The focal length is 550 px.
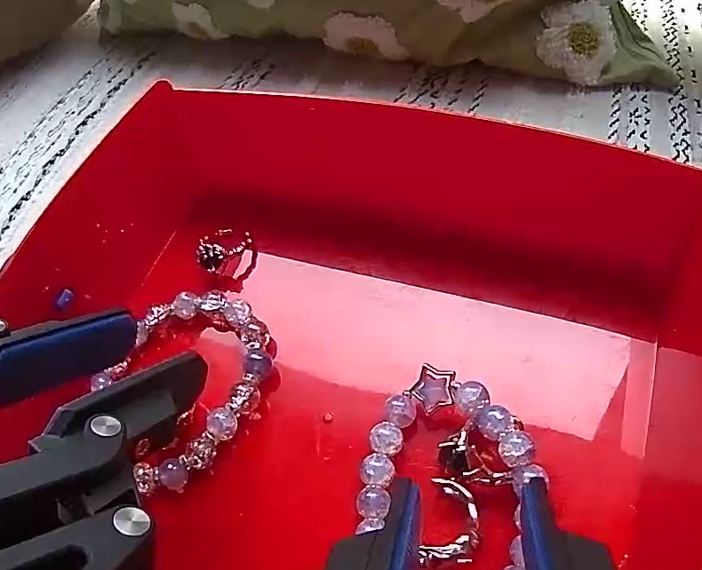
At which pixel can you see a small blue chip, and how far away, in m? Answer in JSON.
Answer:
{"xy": [64, 296], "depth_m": 0.174}

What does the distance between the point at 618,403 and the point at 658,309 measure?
4.0cm

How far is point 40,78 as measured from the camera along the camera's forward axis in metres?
0.38

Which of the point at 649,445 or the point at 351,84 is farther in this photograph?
the point at 351,84

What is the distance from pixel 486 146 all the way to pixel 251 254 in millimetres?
99

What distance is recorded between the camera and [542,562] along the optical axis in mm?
82

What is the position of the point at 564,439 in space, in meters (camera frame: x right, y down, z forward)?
(0.064, 0.047, 0.151)

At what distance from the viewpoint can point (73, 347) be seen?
0.467 feet

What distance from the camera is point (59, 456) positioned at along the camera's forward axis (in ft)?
0.32

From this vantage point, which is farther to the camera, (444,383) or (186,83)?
(186,83)

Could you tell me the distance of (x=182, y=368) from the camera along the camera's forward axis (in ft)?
0.48

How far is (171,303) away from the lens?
0.648 feet

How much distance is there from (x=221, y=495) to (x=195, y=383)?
0.122 ft

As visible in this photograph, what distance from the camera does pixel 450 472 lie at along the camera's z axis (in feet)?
0.48

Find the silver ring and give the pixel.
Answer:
(450,525)

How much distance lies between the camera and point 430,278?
19.3cm

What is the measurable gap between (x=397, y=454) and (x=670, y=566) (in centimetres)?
8.3

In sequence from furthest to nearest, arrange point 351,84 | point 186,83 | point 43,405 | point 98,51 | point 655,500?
point 98,51, point 186,83, point 351,84, point 43,405, point 655,500

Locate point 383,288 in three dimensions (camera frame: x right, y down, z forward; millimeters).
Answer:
(11, 1, 194)
